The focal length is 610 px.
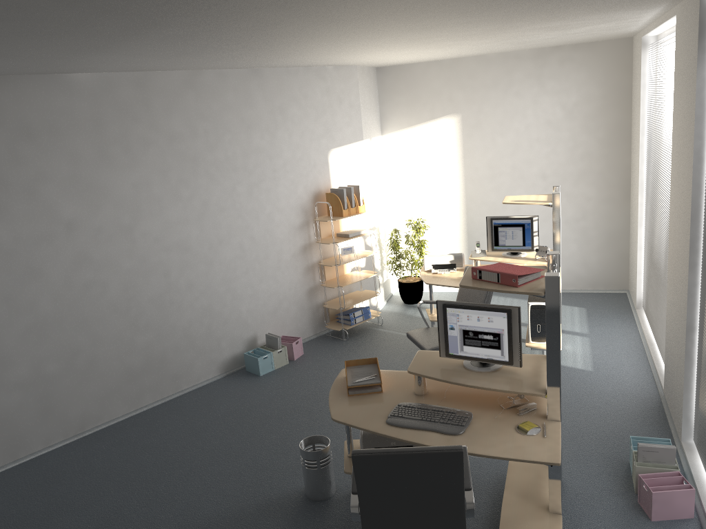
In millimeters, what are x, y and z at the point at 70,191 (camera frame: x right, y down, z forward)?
(-2303, -599, 4988)

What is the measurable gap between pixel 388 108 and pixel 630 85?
2857 millimetres

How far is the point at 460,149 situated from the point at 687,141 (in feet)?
12.9

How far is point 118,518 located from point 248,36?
3.25 m

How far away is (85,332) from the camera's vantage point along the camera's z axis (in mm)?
5203

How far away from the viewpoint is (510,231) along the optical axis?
621cm

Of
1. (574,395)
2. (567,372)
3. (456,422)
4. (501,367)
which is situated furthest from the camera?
(567,372)

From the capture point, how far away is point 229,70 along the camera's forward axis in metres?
5.90

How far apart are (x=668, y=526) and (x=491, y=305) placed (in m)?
1.63

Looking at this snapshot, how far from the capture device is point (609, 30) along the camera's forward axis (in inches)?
226

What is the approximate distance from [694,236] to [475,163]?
4041 millimetres

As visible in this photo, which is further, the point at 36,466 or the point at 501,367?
the point at 36,466

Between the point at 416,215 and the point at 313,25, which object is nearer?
the point at 313,25

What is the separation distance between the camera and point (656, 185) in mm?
5730

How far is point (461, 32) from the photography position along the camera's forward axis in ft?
15.2

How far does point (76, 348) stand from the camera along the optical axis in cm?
516

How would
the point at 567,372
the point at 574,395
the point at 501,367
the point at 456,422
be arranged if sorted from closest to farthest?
the point at 456,422, the point at 501,367, the point at 574,395, the point at 567,372

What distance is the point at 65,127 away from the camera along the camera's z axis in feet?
16.1

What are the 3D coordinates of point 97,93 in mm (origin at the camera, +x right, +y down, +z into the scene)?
(-2111, -1416, 5053)

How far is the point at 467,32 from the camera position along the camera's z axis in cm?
467

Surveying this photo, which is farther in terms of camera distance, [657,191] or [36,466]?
[657,191]

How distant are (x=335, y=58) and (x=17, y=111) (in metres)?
2.78

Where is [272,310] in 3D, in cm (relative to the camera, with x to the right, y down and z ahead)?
(-87, 50, 660)
